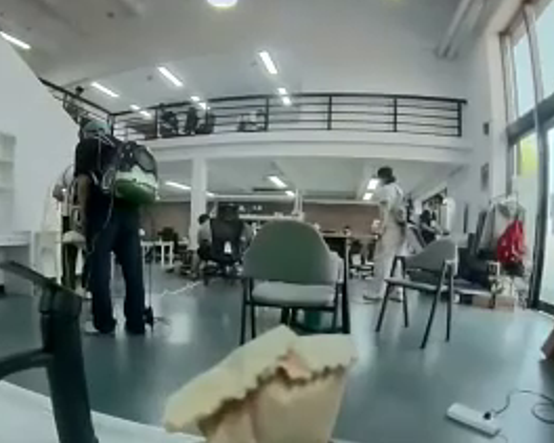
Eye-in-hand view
> Estimate depth: the surface at (x=175, y=378). Measure in m. Digits only.
1.42
> What is the distance between the camera and the surface at (x=496, y=227)? Measure in m. Digits only.
3.70
> Distance, the surface at (x=496, y=227) to the surface at (x=502, y=32)? Measure in m. Digits only.
3.53
> Of the surface at (x=32, y=292) and the surface at (x=233, y=148), which is a longer way from the camera?
surface at (x=233, y=148)
> Give the depth of the surface at (x=175, y=93) relative to the camera. Measure in m. Digits only.
7.72
